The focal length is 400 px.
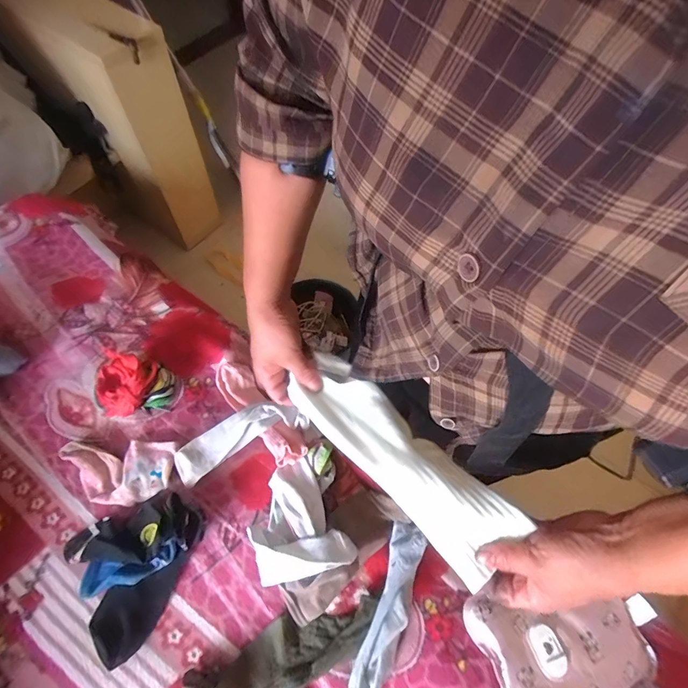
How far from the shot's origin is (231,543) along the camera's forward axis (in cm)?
59.7

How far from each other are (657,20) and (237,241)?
5.260 ft

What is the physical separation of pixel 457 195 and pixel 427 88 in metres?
0.04

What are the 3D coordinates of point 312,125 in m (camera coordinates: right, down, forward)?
(-0.024, -0.170, 0.309)

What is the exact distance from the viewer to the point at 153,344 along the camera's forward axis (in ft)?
2.39

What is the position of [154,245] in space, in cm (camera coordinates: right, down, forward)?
(-69.5, -36.2, 145.9)

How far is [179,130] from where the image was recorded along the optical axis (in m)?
1.24

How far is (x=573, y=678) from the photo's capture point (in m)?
0.52

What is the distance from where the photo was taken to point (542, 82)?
0.446 ft

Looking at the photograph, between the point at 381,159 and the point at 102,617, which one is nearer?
the point at 381,159

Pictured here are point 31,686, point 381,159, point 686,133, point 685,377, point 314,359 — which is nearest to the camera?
point 686,133

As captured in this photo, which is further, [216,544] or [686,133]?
[216,544]

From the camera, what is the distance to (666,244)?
132 millimetres

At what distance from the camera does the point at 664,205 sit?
0.12 meters

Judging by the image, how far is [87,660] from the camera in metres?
0.53

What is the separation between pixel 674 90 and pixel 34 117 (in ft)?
4.35

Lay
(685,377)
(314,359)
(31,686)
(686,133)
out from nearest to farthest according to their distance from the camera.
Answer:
(686,133) < (685,377) < (314,359) < (31,686)

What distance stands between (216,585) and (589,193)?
0.65 meters

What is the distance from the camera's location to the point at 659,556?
10.42 inches

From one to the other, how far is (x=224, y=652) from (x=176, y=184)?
1270 mm

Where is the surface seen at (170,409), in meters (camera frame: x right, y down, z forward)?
(-0.295, 0.112, 0.674)

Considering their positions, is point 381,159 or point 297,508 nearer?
point 381,159

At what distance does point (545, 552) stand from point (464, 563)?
6.7 cm
